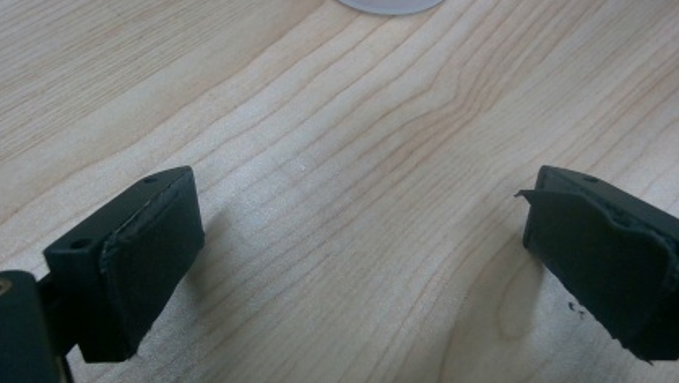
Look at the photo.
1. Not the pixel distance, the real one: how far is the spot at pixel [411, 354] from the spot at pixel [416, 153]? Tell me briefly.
approx 2.3 inches
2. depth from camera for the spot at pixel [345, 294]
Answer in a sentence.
It's about 3.8 inches away.
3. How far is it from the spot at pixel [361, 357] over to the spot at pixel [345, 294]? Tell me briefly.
Around 0.6 inches, point to point.
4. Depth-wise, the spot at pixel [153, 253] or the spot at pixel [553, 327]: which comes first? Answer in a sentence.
It's the spot at pixel [153, 253].
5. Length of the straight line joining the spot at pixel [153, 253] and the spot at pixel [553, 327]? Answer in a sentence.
I'd say 3.9 inches.
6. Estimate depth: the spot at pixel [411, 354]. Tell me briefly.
Around 3.6 inches.
